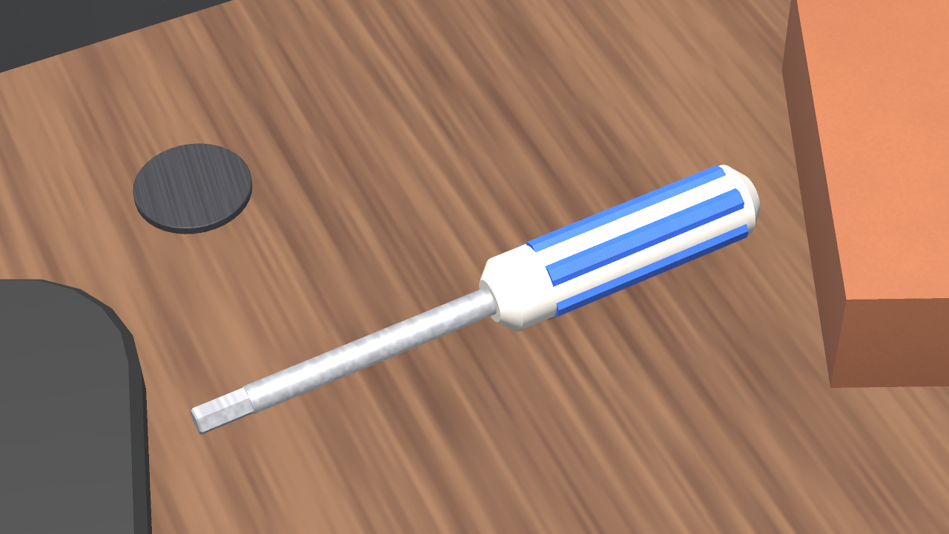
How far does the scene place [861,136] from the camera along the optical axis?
1.192 ft

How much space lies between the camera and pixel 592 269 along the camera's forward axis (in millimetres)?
359

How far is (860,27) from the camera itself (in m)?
0.383

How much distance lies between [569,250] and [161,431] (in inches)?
3.16

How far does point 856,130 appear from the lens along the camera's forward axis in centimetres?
36.5

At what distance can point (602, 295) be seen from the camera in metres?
0.362

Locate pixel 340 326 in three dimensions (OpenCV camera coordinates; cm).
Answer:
(-2.5, 1.1, 36.7)

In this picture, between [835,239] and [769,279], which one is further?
[769,279]

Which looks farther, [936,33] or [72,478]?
[936,33]

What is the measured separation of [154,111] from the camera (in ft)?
1.336

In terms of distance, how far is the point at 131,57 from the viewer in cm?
41.8

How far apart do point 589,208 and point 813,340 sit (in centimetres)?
5.2

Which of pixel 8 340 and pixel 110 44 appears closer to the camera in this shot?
pixel 8 340

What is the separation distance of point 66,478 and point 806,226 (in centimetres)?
14.8

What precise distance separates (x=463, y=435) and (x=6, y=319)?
0.086 m

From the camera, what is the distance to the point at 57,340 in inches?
13.92

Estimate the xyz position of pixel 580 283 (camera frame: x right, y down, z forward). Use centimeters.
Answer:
(1.9, 0.3, 35.9)
